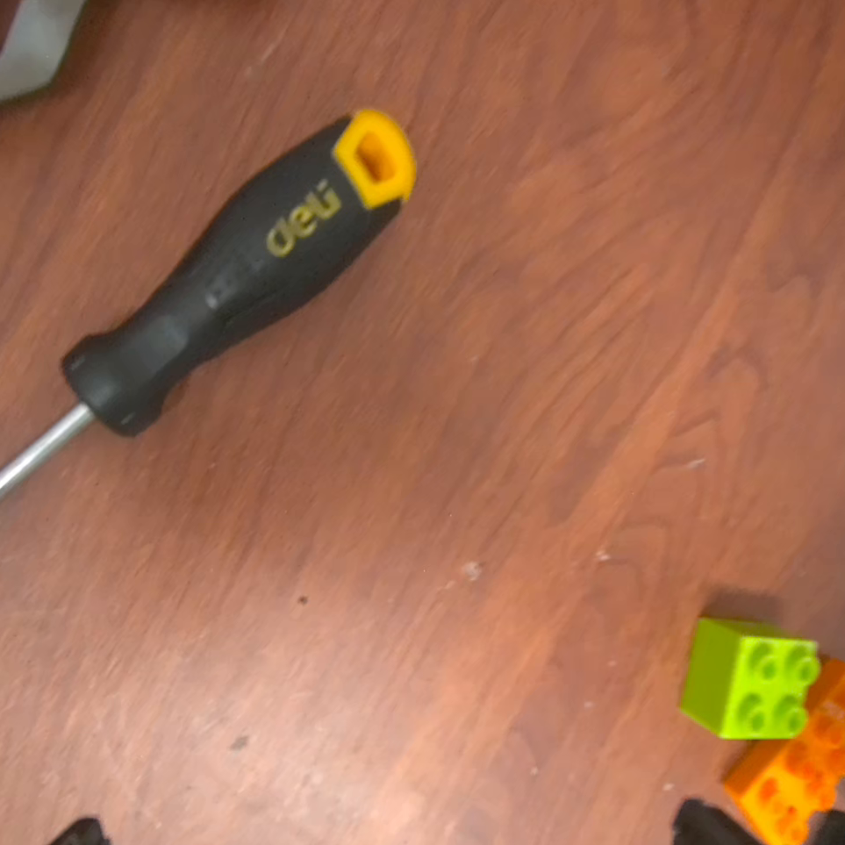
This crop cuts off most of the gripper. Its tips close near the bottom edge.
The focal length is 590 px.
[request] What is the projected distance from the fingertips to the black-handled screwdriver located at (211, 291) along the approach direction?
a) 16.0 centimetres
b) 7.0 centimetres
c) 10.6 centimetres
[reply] b
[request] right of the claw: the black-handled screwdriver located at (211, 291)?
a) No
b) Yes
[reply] a
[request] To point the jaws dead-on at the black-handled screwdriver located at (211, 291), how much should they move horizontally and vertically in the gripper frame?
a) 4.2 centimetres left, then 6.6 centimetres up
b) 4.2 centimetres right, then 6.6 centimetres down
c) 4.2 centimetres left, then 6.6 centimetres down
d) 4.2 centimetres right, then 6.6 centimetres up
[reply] a
